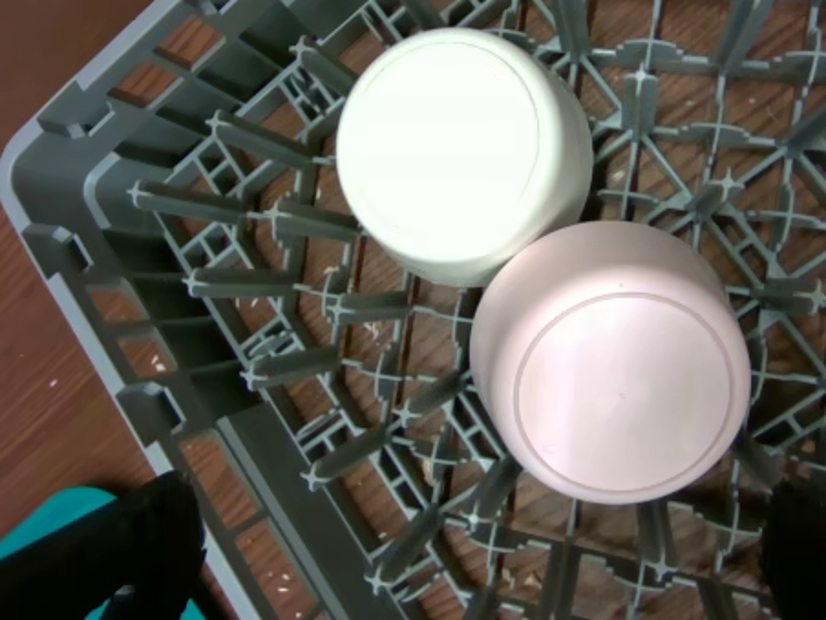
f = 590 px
- What's the minimum gripper opening that fits around the white bowl at (x=463, y=138)? Give it in inches.
- Approximately 4.0 inches
- Give me the range from the camera to the white bowl at (x=463, y=138). Give it in inches.
- Approximately 9.4 inches
